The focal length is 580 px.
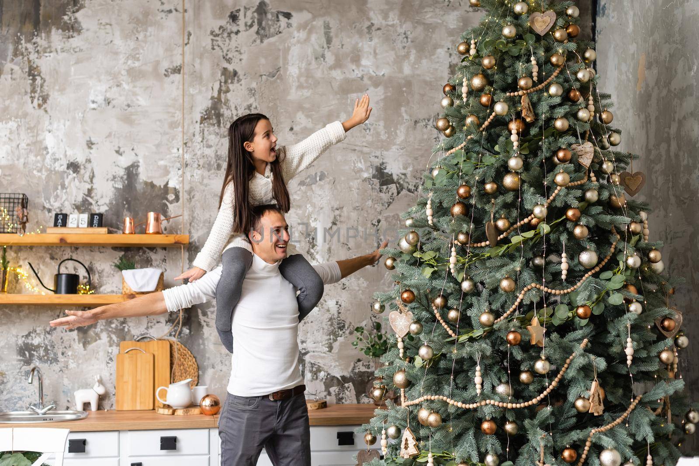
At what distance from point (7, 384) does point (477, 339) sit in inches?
110

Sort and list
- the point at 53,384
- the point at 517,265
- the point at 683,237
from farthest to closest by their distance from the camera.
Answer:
the point at 53,384, the point at 683,237, the point at 517,265

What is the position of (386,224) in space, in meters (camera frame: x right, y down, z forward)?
(0.23, -0.05, 3.53)

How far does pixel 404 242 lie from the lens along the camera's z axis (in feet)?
6.89

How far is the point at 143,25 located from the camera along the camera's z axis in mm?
3510

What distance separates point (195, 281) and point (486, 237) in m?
1.20

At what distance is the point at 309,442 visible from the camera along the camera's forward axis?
98.3 inches

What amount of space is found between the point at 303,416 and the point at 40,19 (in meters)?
2.82

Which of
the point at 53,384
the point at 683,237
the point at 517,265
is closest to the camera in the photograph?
the point at 517,265

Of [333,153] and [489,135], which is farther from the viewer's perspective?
[333,153]

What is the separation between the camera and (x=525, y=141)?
2.02 metres

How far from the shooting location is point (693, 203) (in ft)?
8.32

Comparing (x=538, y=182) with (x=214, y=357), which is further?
(x=214, y=357)

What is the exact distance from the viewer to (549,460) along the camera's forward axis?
1.76 meters

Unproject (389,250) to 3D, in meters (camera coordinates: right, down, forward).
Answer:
(0.15, 0.07, 2.18)

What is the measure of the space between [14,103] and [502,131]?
2.93 m

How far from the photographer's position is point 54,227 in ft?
10.8

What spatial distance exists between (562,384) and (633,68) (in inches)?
77.9

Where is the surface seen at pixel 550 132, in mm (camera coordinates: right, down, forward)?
(685, -342, 1990)

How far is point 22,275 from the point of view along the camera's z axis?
3.38 meters

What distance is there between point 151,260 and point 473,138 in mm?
2187

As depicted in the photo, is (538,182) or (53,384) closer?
(538,182)

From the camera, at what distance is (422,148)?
3.56 m
